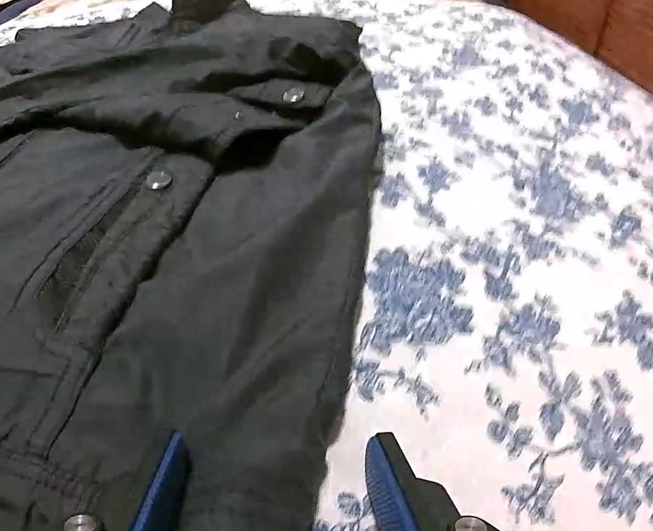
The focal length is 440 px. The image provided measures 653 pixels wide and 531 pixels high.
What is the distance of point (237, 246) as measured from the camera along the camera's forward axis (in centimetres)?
19.2

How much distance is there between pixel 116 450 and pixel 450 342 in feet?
0.421

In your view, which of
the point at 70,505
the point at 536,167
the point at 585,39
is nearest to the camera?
the point at 70,505

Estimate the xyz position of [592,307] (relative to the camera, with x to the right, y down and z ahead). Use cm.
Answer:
(13.1, 1.6, 19.2)

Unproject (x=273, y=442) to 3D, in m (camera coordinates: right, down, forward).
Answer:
(-0.016, 0.053, 0.127)

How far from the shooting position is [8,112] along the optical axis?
0.938ft

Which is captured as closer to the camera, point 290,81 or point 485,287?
point 485,287

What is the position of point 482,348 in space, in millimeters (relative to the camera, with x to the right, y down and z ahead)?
(62, 31, 169)

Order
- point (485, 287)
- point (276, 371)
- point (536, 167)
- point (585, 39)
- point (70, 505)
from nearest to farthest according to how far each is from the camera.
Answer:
1. point (70, 505)
2. point (276, 371)
3. point (485, 287)
4. point (536, 167)
5. point (585, 39)

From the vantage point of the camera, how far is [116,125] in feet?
0.869

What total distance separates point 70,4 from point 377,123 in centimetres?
90.2

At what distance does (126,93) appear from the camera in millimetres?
314

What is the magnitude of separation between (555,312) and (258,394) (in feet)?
0.458

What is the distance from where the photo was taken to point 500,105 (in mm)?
384

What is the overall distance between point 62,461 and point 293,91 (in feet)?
0.960

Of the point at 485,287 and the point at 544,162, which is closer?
the point at 485,287

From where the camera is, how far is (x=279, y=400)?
13.9 cm

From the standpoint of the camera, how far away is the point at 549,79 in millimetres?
437

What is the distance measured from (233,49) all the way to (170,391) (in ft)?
1.044

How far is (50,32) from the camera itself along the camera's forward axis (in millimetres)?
459

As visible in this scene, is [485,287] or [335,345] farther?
[485,287]

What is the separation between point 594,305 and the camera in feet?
0.638

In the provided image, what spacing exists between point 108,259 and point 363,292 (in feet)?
0.356
